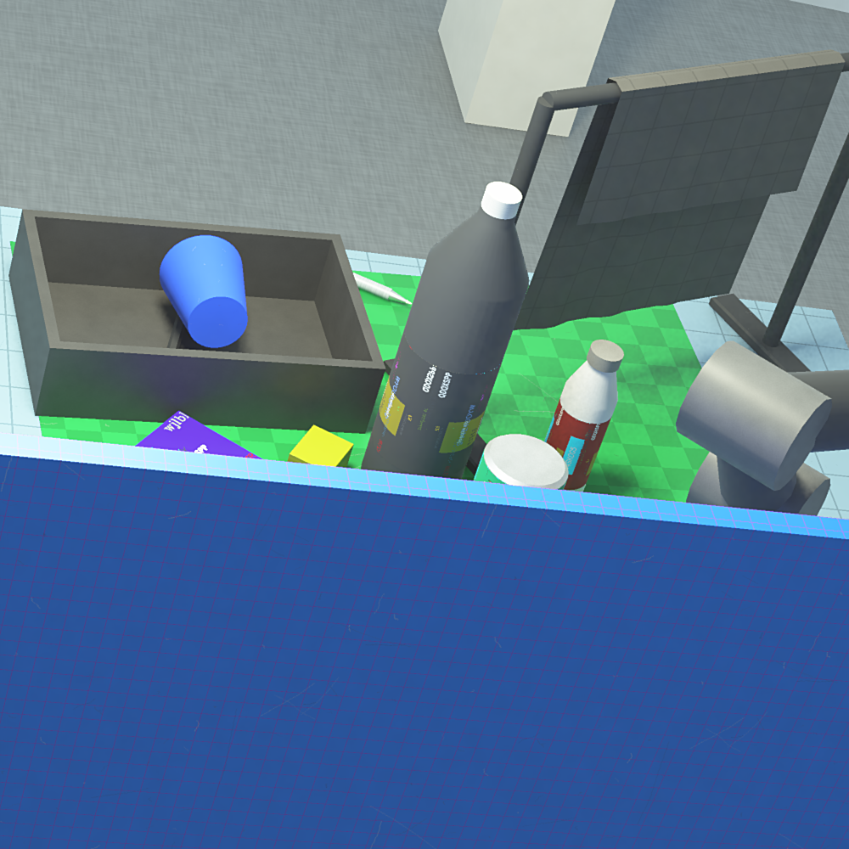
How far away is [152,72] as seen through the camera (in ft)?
13.809

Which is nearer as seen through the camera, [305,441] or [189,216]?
[305,441]

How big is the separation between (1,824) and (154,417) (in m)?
0.646

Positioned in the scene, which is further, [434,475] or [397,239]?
[397,239]

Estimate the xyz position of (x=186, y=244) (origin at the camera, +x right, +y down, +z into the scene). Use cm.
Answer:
(-21.5, -16.3, 249.2)

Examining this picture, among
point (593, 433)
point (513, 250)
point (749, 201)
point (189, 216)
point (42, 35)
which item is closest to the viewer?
point (513, 250)

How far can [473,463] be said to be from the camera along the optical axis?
2469 millimetres

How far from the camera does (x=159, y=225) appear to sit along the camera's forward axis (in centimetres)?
251.6

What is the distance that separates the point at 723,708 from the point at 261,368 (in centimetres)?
68.5

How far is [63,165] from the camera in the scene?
395.1 cm

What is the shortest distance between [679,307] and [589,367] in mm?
393

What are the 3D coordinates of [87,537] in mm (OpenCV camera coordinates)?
(-205, 69, 1676)

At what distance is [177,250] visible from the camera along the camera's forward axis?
98.13 inches

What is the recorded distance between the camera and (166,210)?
3.932 meters

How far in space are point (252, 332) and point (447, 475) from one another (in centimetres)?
26.9

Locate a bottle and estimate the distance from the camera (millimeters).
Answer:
(452, 345), 2302 millimeters

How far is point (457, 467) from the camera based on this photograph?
7.865 ft

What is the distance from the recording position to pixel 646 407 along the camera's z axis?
262.3 centimetres
